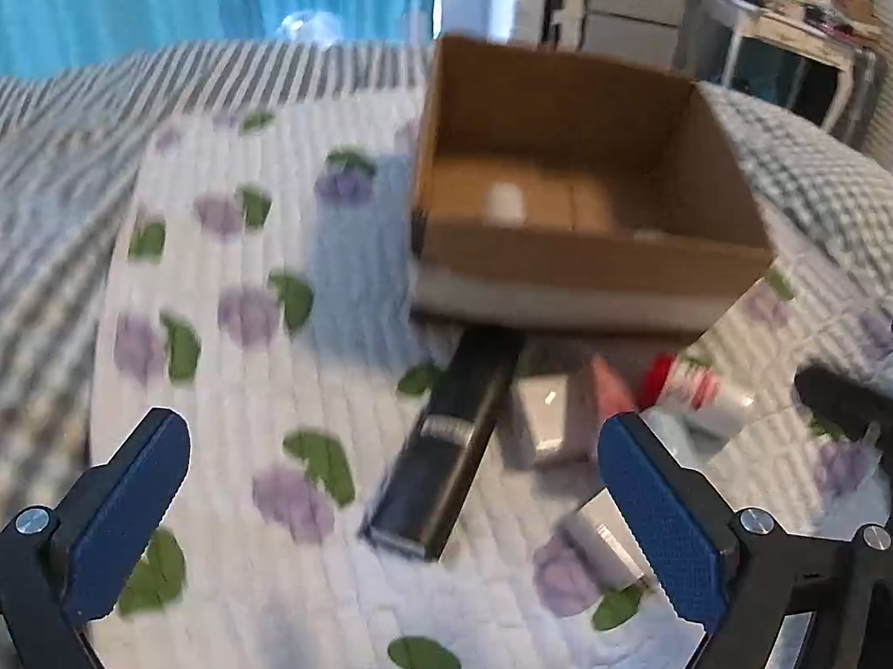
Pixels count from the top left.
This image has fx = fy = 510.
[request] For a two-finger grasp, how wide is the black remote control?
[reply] 1.6 inches
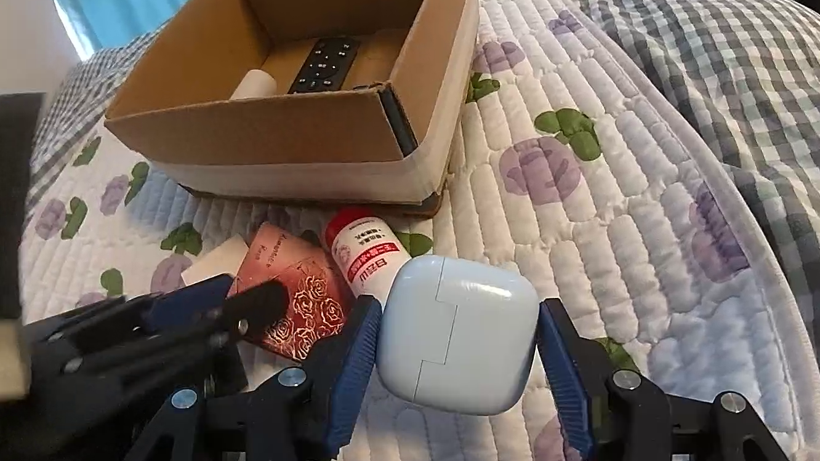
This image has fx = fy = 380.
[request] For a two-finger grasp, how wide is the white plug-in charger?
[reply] 1.8 inches
